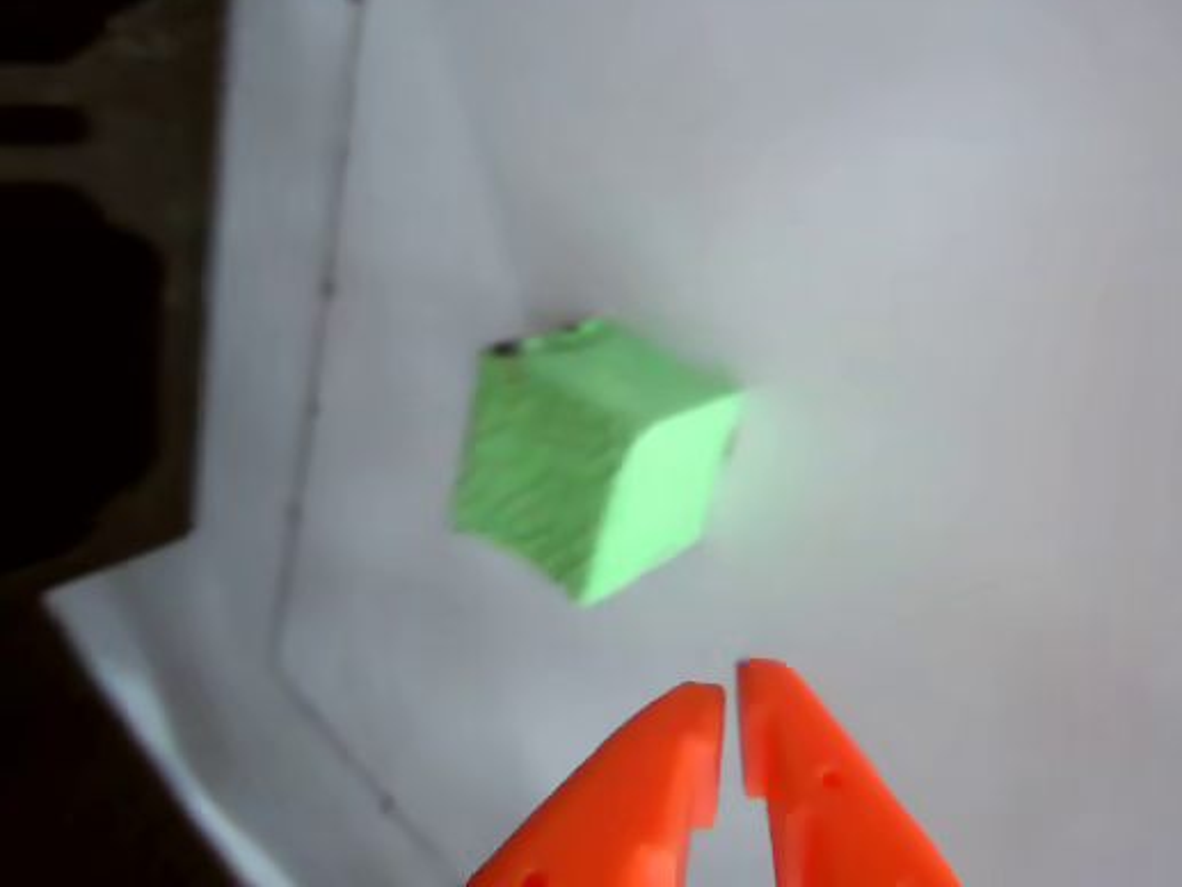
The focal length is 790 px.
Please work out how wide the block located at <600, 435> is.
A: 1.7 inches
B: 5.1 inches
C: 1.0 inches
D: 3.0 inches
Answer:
A
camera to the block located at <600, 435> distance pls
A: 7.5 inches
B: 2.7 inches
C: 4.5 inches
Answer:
C
